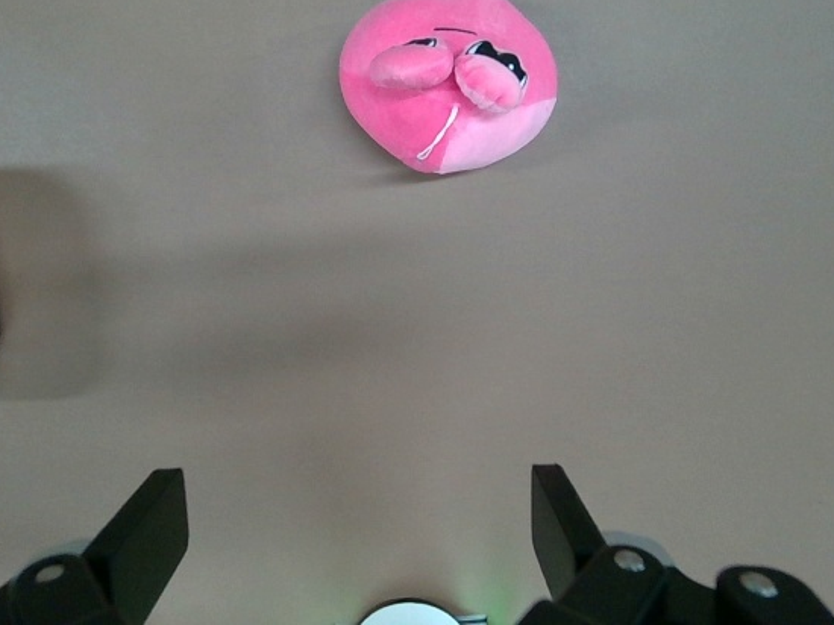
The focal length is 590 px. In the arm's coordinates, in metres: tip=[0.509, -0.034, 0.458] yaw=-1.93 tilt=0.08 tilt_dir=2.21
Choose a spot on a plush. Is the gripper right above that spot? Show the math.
Plush: at (446, 70)
Spot straight below the gripper: (402, 239)
Offset right in the image ≈ 0.037 m
Offset up in the image ≈ 0.146 m
Image right, in the arm's axes = (cos(yaw), sin(yaw)) = (cos(-1.93), sin(-1.93)) = (-0.352, -0.936)
Image up, in the arm's axes = (-sin(yaw), cos(yaw)) = (0.936, -0.352)
Move = offset right * image right + offset up * image up = 0.037 * (-0.352, -0.936) + 0.146 * (0.936, -0.352) = (0.124, -0.086) m
Target = tip + move = (0.509, -0.034) + (0.124, -0.086) = (0.633, -0.120) m
Distance to move = sqrt(0.124^2 + (-0.086)^2) = 0.151 m
Lined up (within 0.02 m)? 0.151 >= 0.02, so no
